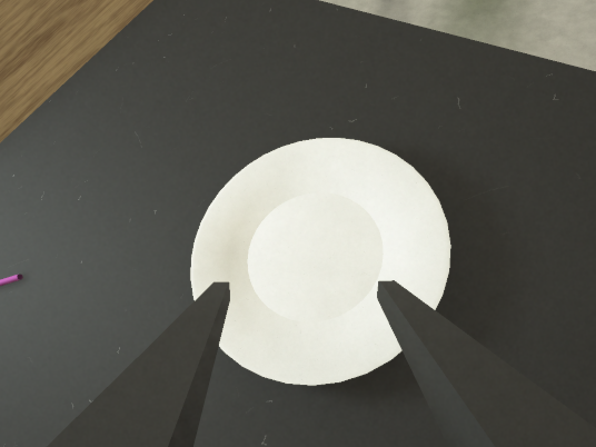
Give the depth of the plate near x=319, y=257 relative to the camera. (in inches) A rough figure will do. Number only. -> 9
Which one is more in the foreground, the spot at pixel x=542, y=105 or the spot at pixel x=75, y=231? -> spot at pixel x=542, y=105
I'm wondering how far the spot at pixel x=111, y=59 is from the plate near x=319, y=257. (in inches) A rough figure will do. Number only. -> 17
How far back from the lens is the spot at pixel x=111, y=59? (in inches) A rough figure will do. Number only. -> 18
